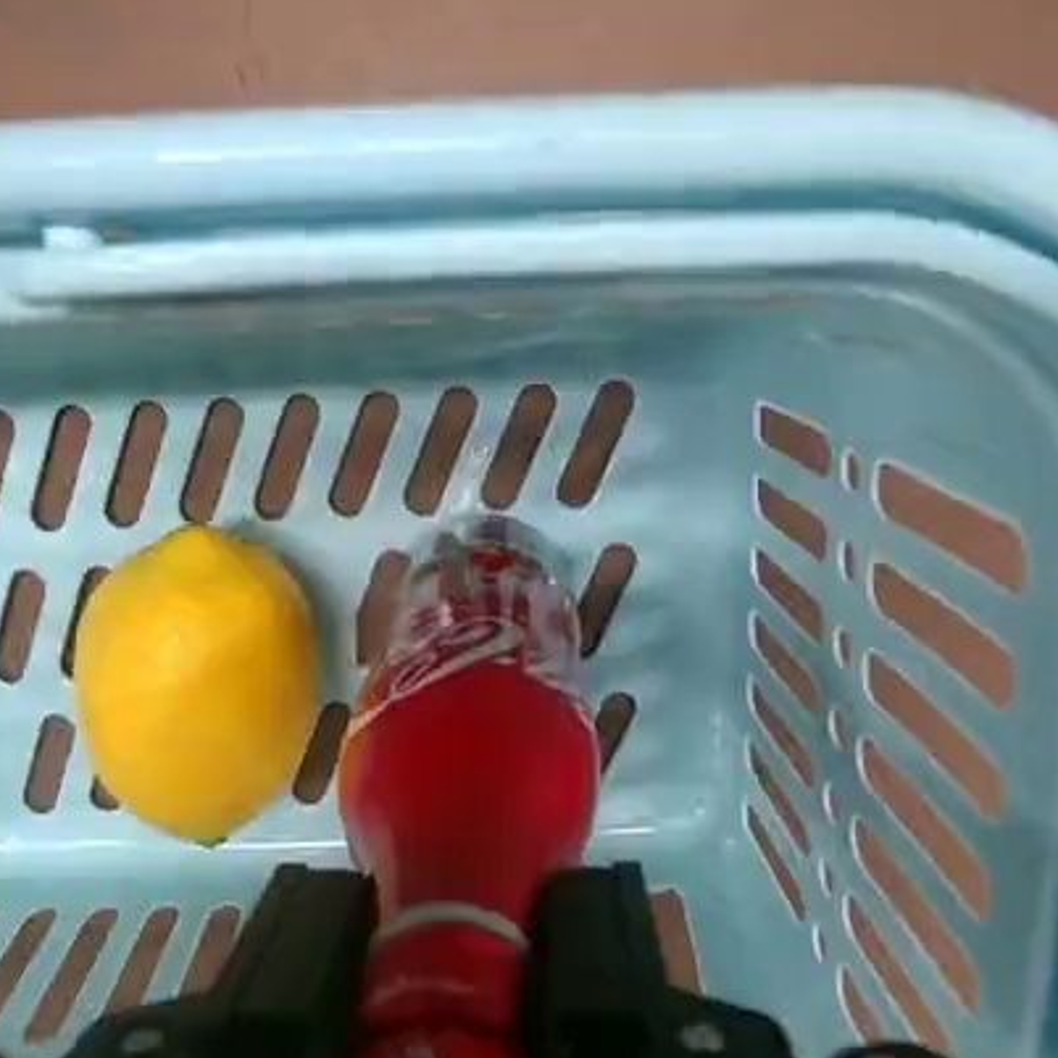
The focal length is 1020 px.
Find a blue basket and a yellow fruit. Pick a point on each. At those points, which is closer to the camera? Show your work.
Blue basket: at (467, 151), depth ≈ 9.9 cm
Yellow fruit: at (196, 682), depth ≈ 25.3 cm
Comparison: 9.9 < 25.3
Closer: blue basket
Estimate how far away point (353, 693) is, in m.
0.313
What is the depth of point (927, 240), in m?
0.104
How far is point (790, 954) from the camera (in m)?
0.258
